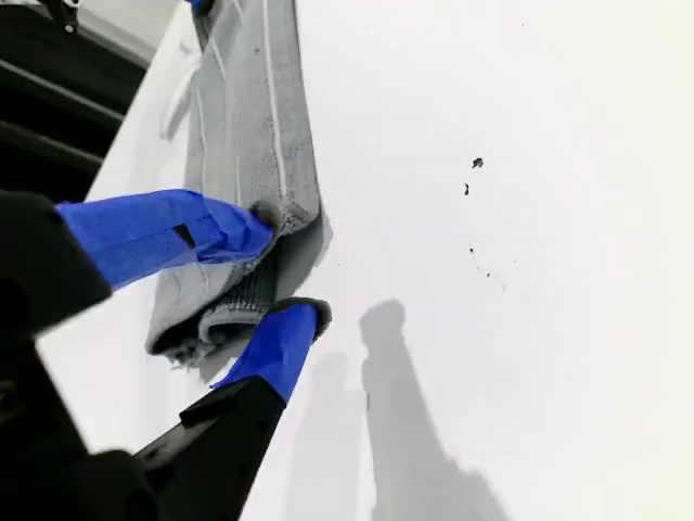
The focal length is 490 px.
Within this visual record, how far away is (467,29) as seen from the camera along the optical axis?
0.18m

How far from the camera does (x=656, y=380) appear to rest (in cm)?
10.0

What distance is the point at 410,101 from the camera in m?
0.19

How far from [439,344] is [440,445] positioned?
28mm

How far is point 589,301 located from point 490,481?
4.9 cm

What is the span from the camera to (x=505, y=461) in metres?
0.12

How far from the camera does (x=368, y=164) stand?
0.658 feet

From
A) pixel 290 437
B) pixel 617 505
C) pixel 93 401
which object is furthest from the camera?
pixel 93 401

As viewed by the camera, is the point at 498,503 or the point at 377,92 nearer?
the point at 498,503

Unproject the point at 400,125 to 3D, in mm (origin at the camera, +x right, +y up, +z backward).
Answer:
(19, 53, -192)

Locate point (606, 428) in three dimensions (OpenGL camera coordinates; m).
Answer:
(0.054, -0.036, -0.104)

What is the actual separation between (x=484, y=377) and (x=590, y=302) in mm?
33

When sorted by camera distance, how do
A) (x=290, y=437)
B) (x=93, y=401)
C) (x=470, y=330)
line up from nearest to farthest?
(x=470, y=330), (x=290, y=437), (x=93, y=401)

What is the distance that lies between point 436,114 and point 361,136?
0.04 meters

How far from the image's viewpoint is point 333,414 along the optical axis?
0.17 m

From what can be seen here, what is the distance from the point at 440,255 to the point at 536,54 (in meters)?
0.07

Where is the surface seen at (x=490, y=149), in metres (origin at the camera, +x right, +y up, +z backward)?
(0.044, 0.035, -0.154)

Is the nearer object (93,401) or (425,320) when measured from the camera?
(425,320)

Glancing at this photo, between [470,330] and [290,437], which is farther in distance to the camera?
[290,437]

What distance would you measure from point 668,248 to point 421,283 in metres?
0.07

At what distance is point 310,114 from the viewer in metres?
0.25

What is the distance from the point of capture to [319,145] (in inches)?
9.34

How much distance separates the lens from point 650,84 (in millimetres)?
123
